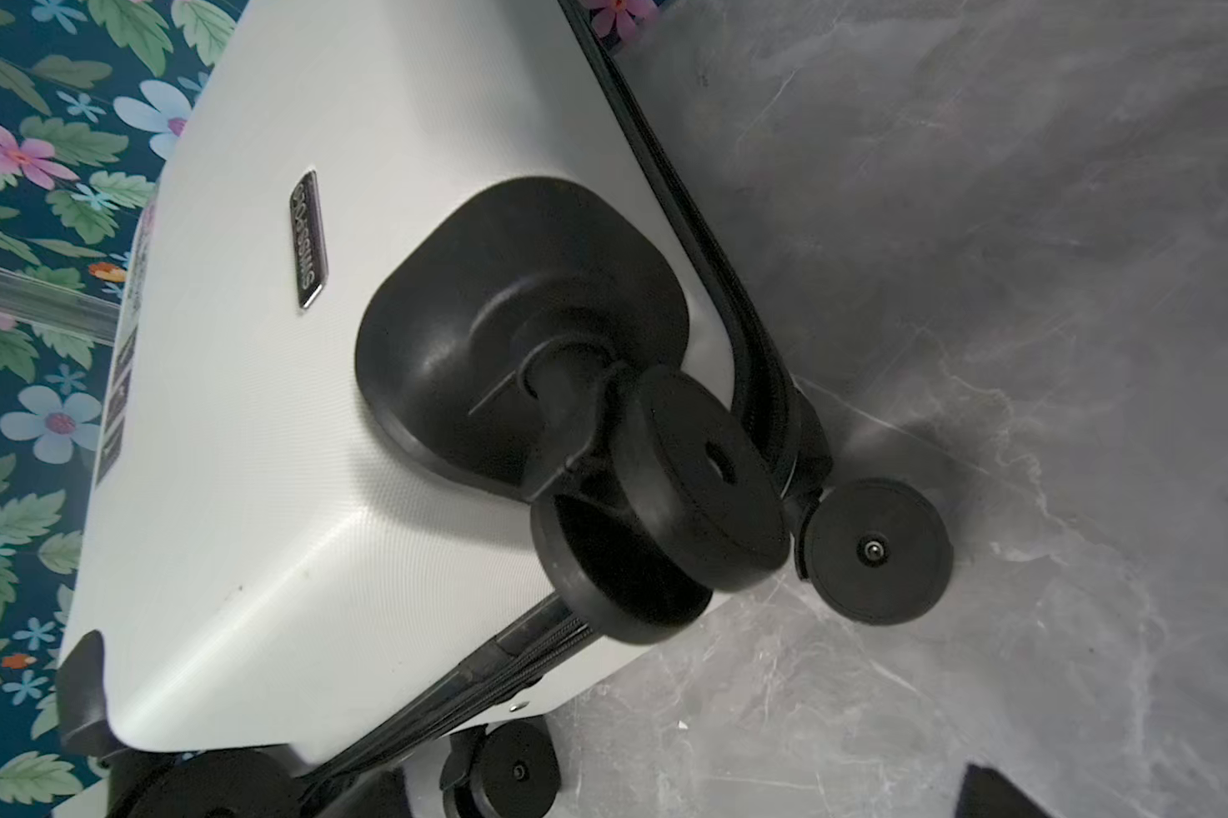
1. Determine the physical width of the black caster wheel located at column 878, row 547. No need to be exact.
Roughly 0.06 m.
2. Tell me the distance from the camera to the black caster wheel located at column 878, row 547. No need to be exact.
Roughly 0.23 m.
